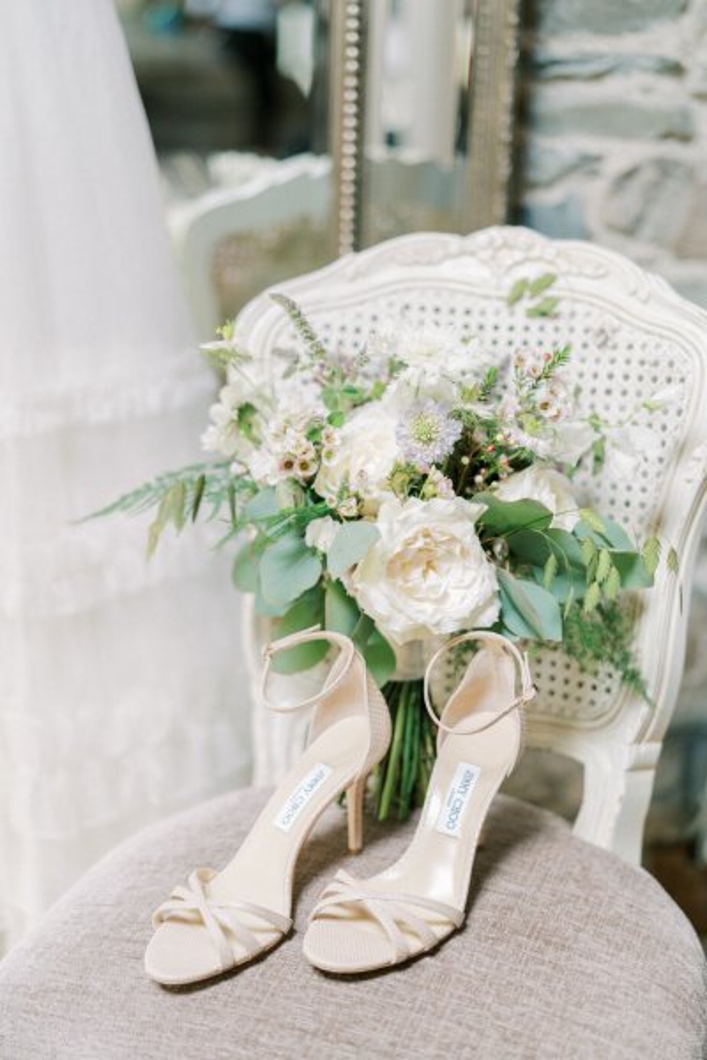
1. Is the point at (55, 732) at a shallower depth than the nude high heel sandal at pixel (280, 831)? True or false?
false
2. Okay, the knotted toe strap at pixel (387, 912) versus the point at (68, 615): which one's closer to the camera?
the knotted toe strap at pixel (387, 912)
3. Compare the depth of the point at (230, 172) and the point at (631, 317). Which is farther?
the point at (230, 172)
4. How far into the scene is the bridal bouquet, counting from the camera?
1022 millimetres
